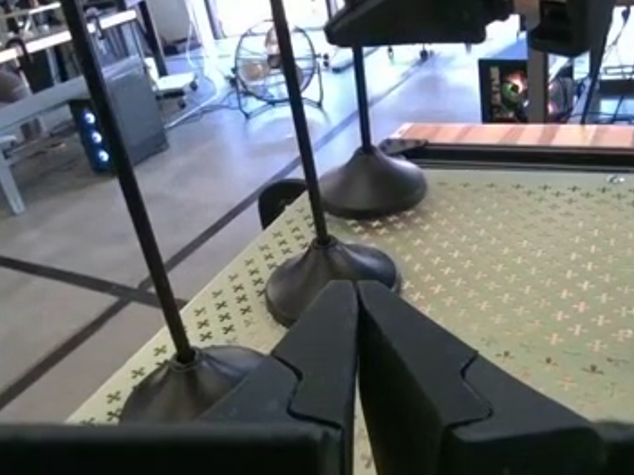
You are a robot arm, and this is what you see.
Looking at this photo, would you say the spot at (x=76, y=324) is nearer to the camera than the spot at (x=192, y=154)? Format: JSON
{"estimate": true}
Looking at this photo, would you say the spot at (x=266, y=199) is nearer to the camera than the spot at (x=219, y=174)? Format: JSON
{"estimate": true}
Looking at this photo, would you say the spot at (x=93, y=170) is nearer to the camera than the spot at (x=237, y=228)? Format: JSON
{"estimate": false}
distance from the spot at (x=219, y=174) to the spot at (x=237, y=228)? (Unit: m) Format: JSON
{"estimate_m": 0.76}
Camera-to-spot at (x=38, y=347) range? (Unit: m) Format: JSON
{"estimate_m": 2.16}
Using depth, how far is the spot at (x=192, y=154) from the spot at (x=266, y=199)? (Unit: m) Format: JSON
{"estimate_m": 3.21}
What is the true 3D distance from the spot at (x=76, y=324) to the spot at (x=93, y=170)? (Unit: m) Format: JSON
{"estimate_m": 1.85}
